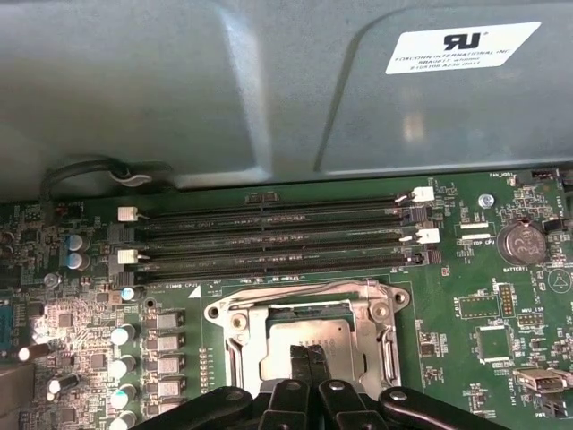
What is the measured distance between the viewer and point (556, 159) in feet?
0.60

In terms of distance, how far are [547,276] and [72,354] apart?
24.5 centimetres

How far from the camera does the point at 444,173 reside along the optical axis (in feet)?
0.63

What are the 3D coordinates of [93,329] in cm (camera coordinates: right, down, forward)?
(-9.7, 5.5, 17.6)

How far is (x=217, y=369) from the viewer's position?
0.17m

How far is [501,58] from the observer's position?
0.09 meters

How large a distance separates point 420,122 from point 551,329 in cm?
13.7

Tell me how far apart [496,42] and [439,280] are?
12.7 cm

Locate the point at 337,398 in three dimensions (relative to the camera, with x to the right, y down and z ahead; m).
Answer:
(0.015, 0.053, 0.104)

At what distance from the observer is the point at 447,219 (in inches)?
7.33

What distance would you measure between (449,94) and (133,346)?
17.5cm

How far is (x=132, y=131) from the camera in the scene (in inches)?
4.90

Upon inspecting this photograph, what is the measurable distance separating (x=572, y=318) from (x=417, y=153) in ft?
0.39

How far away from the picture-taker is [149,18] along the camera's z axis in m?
0.07

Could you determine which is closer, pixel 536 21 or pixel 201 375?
pixel 536 21

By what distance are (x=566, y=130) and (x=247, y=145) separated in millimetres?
131

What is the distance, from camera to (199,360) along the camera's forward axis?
174 millimetres

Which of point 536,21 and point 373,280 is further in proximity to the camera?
point 373,280

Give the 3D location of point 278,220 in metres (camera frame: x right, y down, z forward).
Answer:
(-0.004, 0.001, 0.183)

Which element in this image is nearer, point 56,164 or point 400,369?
point 56,164

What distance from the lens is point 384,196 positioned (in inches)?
7.25

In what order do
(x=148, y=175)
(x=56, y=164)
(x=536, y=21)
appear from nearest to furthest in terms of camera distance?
(x=536, y=21), (x=56, y=164), (x=148, y=175)

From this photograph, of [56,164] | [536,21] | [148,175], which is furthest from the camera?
[148,175]
